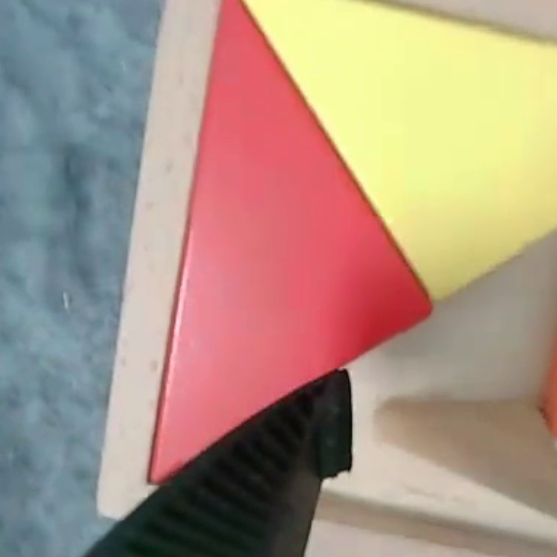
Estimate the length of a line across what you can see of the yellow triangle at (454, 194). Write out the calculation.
True span ≈ 5.0 cm
Endpoints: (431, 293), (494, 31)
Span in the image = √((494 - 431)² + (293 - 31)²) = 269 px
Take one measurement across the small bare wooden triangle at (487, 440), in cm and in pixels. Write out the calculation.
True span ≈ 1.8 cm
Endpoints: (470, 478), (505, 401)
Span in the image = √((505 - 470)² + (478 - 401)²) = 85 px
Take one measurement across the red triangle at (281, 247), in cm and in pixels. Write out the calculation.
True span ≈ 4.4 cm
Endpoints: (187, 234), (409, 267)
Span in the image = √((409 - 187)² + (267 - 234)²) = 224 px
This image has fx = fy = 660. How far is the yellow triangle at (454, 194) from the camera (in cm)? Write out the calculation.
Depth = focal length · true span / span in the image = 660 · 5.0 / 269 = 12.3 cm
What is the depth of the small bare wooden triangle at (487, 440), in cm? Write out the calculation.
Depth = focal length · true span / span in the image = 660 · 1.8 / 85 = 14.0 cm
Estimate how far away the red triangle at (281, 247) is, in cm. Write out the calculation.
Depth = focal length · true span / span in the image = 660 · 4.4 / 224 = 13.0 cm
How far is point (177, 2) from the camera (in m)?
0.12
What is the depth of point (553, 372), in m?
0.14
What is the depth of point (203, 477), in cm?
9.5
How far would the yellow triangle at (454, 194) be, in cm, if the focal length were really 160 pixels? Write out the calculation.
Depth = focal length · true span / span in the image = 160 · 5.0 / 269 = 3.0 cm
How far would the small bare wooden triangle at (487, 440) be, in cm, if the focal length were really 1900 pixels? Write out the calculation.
Depth = focal length · true span / span in the image = 1900 · 1.8 / 85 = 40.2 cm
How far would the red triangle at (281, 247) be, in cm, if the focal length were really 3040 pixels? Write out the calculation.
Depth = focal length · true span / span in the image = 3040 · 4.4 / 224 = 59.7 cm
